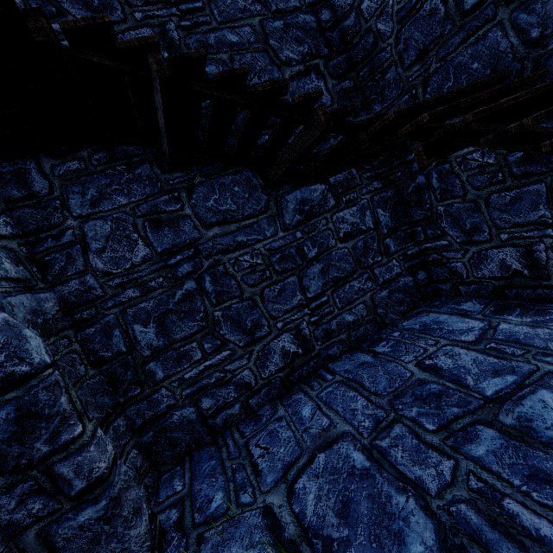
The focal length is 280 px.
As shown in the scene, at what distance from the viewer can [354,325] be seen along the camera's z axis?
5172 mm

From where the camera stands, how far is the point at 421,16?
384cm

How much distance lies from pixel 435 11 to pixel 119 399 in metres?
6.77

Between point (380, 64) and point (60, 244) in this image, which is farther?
point (380, 64)

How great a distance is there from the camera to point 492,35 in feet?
10.8

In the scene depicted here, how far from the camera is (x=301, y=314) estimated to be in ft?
15.9

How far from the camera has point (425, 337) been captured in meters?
4.53

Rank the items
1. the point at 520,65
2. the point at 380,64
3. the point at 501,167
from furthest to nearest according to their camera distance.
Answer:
the point at 380,64 > the point at 501,167 > the point at 520,65

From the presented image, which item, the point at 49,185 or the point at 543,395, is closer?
the point at 543,395

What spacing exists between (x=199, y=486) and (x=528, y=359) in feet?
14.2

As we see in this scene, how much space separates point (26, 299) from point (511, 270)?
6563 millimetres

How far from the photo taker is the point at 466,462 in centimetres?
246

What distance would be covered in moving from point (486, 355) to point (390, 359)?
4.07 ft

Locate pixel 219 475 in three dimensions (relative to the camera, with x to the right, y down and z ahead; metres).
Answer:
(-0.74, 2.57, 3.57)

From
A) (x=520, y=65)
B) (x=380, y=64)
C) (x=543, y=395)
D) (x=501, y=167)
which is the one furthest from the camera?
(x=380, y=64)

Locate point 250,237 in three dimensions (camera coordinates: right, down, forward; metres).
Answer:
(-0.43, -0.64, 4.54)

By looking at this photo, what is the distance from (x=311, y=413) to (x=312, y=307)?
1.70 metres

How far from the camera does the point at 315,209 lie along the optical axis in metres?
4.91

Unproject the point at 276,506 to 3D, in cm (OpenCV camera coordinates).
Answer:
(0, 235, 283)

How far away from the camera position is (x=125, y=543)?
99.9 inches

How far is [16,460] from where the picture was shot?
2.27 m

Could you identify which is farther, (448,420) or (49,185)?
(49,185)

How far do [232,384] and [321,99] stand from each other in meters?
5.16
